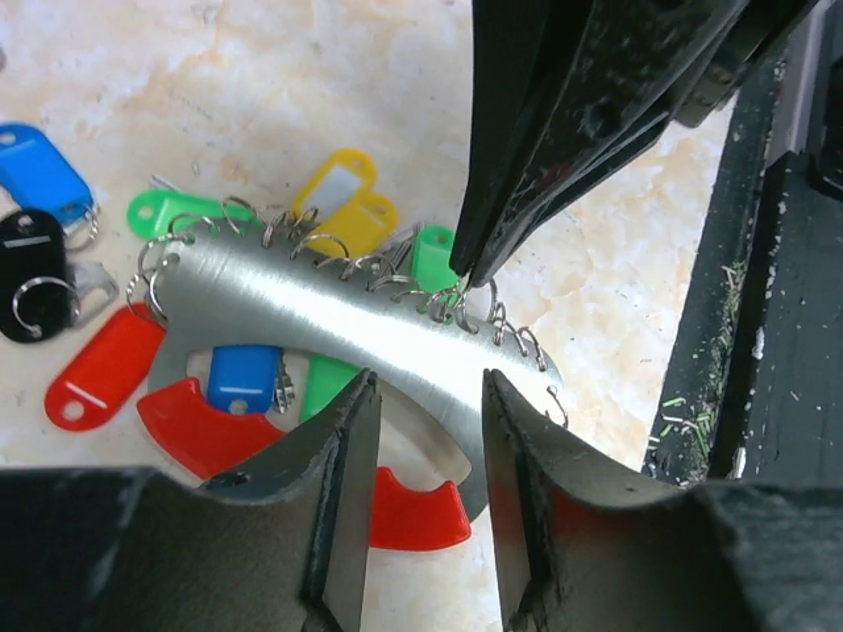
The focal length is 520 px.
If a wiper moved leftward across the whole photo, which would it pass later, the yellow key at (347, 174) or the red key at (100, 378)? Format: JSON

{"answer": "the red key"}

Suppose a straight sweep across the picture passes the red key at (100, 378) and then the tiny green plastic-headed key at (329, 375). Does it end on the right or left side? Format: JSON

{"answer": "right"}

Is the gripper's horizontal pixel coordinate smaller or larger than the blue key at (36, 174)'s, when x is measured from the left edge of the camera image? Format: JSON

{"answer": "larger"}

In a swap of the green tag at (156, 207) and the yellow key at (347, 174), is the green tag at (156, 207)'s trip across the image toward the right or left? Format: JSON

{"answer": "right"}

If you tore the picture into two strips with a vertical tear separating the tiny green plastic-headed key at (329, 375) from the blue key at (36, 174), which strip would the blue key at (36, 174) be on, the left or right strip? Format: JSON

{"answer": "left"}

